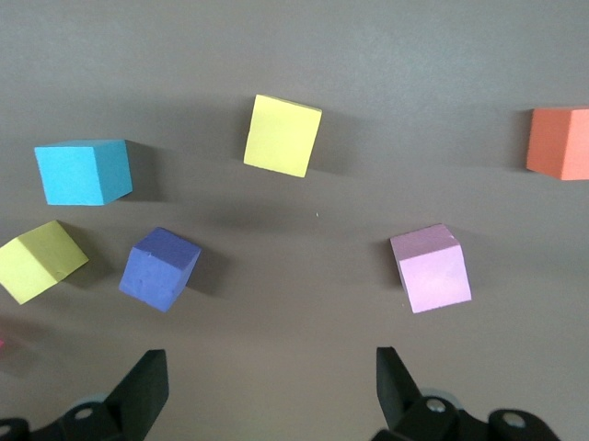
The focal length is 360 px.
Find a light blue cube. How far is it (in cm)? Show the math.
Position in the image: (85, 172)
Edge pixels: (79, 141), (89, 205)
Size in pixels = sqrt((89 - 79)**2 + (205 - 141)**2) = 65 px
True size ~ 6.4 cm
Depth = focal length * true size / size in pixels = 360 * 6.4 / 65 = 35.4 cm
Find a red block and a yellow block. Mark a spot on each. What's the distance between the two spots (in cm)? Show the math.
Red block: pixel (559, 138), depth ~ 30.5 cm
Yellow block: pixel (282, 129), depth ~ 31.0 cm
Offset across the image ~ 23.9 cm
Depth offset = 31.0 - 30.5 = 0.5 cm
Distance = sqrt(offset across the image**2 + depth offset**2) = sqrt(23.9**2 + 0.5**2) = 23.9 cm
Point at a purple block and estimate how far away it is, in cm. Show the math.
Position in the image: (428, 253)
Edge pixels: (421, 229), (443, 305)
Size in pixels = sqrt((443 - 421)**2 + (305 - 229)**2) = 79 px
True size ~ 8.2 cm
Depth = focal length * true size / size in pixels = 360 * 8.2 / 79 = 37.4 cm
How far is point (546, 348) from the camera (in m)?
0.426
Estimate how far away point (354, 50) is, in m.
0.338
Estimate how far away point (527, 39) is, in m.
0.322
